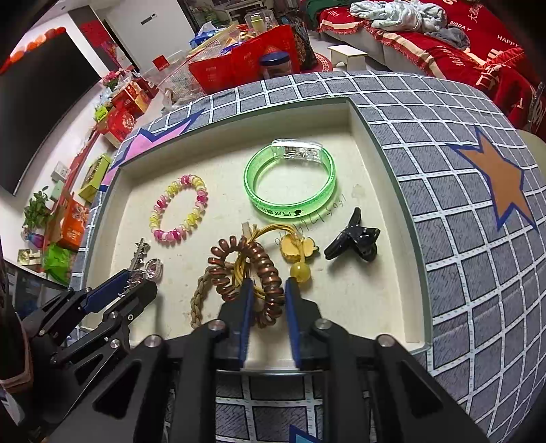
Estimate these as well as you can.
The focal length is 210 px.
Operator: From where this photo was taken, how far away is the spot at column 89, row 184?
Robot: The distance from the camera to the spot at column 89, row 184 is 114.2 centimeters.
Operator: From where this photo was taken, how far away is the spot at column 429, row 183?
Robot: The distance from the camera to the spot at column 429, row 183 is 14.0 centimeters.
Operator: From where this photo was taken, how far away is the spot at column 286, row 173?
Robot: The distance from the camera to the spot at column 286, row 173 is 17.6 centimeters.
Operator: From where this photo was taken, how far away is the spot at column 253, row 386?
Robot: The distance from the camera to the spot at column 253, row 386 is 11.6 centimeters.
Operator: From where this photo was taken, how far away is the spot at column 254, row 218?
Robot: The distance from the camera to the spot at column 254, row 218 is 16.5 centimeters.
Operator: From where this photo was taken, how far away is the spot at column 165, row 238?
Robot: The distance from the camera to the spot at column 165, row 238 is 17.5 centimeters.
